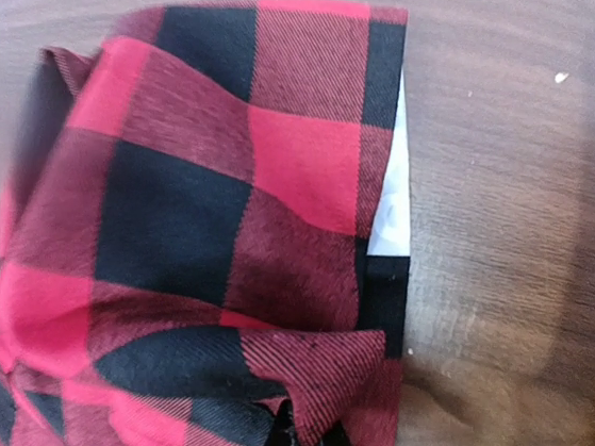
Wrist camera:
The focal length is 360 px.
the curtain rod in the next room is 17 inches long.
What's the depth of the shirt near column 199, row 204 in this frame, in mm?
119
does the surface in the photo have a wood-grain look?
yes, it has a brown wood-grain look.
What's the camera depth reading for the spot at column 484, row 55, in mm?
118
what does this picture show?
a piece of red and black checked fabric lies folded on a brown wood-grain surface, with something white peeking out at its right edge.
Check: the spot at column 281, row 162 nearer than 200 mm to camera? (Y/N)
Y
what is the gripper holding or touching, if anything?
the red and black plaid fabric
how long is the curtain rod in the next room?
17 inches
